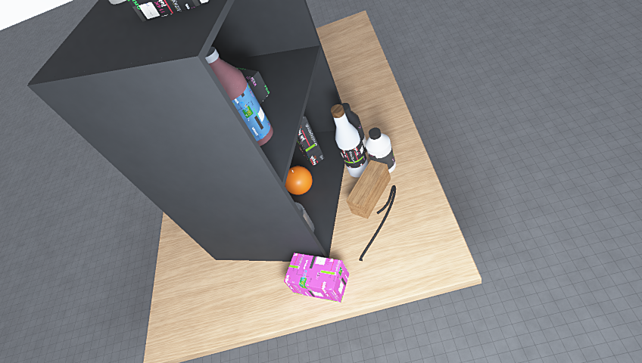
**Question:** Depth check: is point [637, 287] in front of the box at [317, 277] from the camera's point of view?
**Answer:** no

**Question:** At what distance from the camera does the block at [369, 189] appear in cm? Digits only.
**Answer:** 102.8

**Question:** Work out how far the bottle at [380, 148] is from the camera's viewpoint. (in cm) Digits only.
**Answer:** 104.6

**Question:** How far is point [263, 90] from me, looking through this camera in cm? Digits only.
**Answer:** 94.5

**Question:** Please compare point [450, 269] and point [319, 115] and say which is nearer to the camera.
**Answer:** point [450, 269]

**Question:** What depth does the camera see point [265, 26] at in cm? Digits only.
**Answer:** 100.2

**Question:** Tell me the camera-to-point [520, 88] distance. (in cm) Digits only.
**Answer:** 204.0

